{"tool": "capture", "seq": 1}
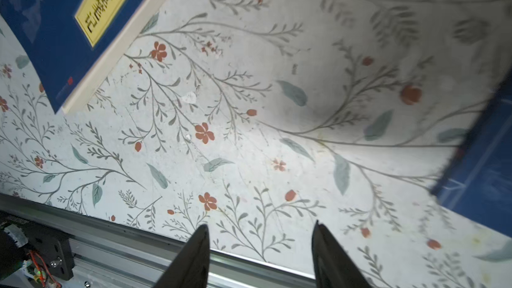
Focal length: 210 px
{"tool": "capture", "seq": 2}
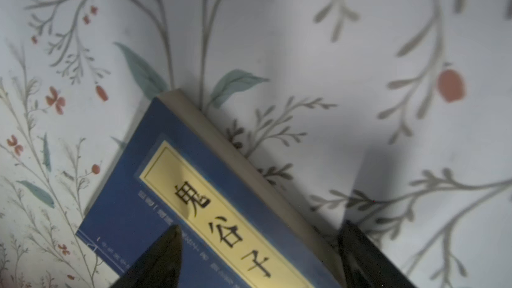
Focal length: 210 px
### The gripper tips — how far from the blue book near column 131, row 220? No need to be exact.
73 millimetres

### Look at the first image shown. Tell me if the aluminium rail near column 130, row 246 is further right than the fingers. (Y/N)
N

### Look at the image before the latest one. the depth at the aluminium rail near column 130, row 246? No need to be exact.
243 millimetres

